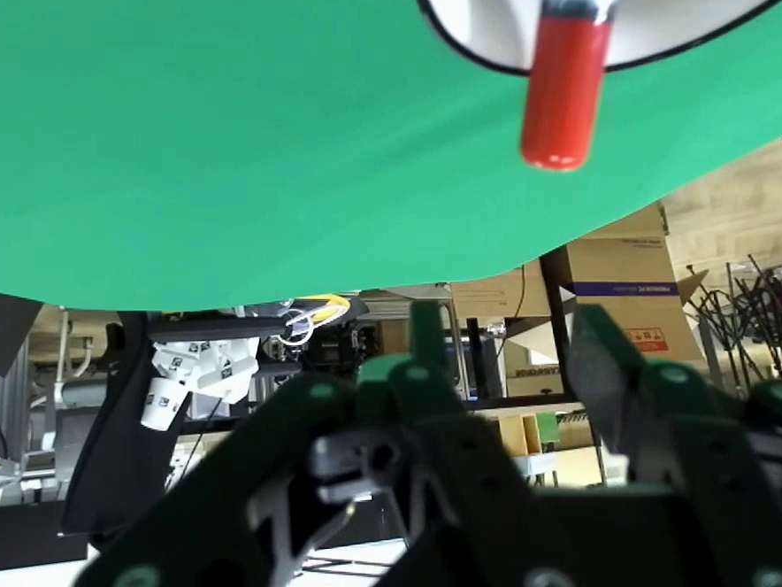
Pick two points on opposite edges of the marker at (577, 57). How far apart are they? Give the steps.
Physical size ≈ 1.6 cm
Opposite edges: (534, 51), (605, 62)
Size in pixels = √((605 - 534)² + (62 - 51)²) = 72 px
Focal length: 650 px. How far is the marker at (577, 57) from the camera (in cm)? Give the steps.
Distance from the camera = focal length × physical size / size in pixels = 650 × 1.6 / 72 = 14.4 cm
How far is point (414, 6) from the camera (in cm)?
25.7
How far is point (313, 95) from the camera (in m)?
0.31
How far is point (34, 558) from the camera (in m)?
3.74
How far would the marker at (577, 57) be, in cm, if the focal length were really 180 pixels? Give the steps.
Distance from the camera = focal length × physical size / size in pixels = 180 × 1.6 / 72 = 4.0 cm
